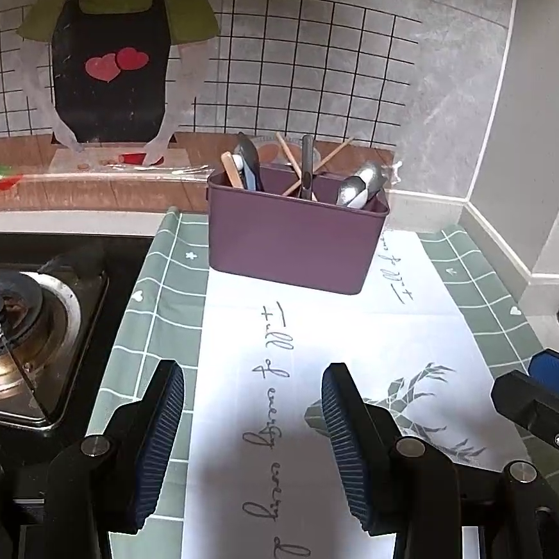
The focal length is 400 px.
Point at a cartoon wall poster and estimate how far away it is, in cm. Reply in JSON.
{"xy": [111, 23], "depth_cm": 40.3}
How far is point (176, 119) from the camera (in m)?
0.486
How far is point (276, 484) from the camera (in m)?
0.253
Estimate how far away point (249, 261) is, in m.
0.434
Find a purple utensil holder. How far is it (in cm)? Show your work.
Location: (275, 237)
Edge pixels: (208, 210), (378, 241)
Span in the image = sqrt((378 - 208)^2 + (241 - 210)^2) = 173 px
True span: about 18.0 cm
Distance from the camera = focal length * true span / span in the image = 400 * 18.0 / 173 = 41.6 cm
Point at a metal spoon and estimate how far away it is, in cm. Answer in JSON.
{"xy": [353, 188], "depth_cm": 42.5}
